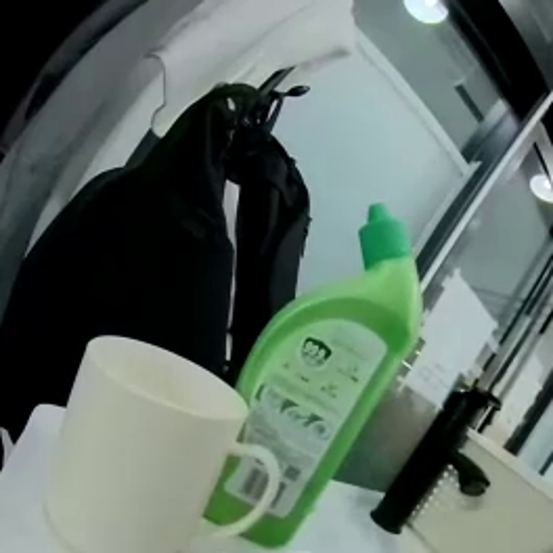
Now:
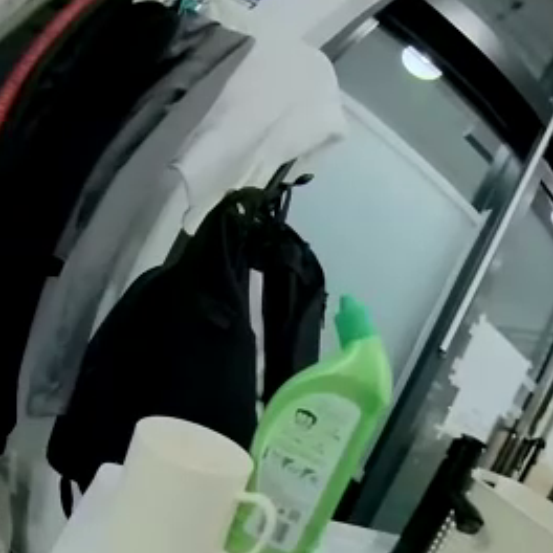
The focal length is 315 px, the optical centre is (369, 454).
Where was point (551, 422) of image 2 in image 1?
[509, 384]
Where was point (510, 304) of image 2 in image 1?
[483, 264]
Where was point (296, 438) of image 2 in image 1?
[302, 376]
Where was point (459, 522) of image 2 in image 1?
[463, 483]
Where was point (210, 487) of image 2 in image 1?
[196, 433]
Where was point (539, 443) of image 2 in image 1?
[495, 403]
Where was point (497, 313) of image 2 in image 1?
[470, 271]
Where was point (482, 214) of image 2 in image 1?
[471, 166]
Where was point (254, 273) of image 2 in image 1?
[230, 185]
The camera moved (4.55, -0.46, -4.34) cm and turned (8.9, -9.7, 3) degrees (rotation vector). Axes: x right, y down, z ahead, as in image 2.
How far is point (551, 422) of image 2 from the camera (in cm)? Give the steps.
Match in image 1: (509, 384)
Lens distortion: too large to triangulate
Estimated depth ≈ 172.2 cm
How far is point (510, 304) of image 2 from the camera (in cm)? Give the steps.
Match in image 1: (483, 264)
Lens distortion: too large to triangulate
Estimated depth ≈ 135.9 cm
